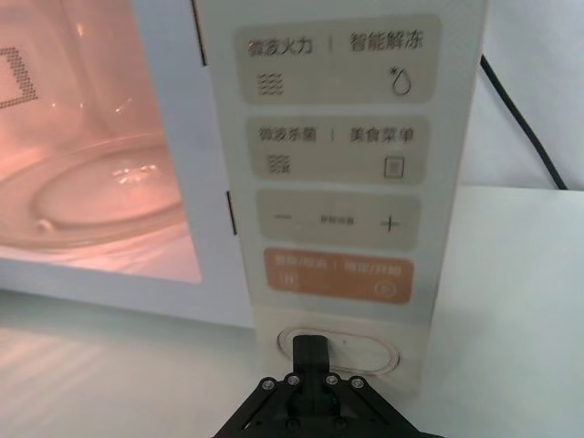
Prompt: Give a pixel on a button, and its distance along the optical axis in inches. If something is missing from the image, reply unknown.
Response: (365, 352), 6 inches

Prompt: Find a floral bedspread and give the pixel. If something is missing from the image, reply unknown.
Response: unknown

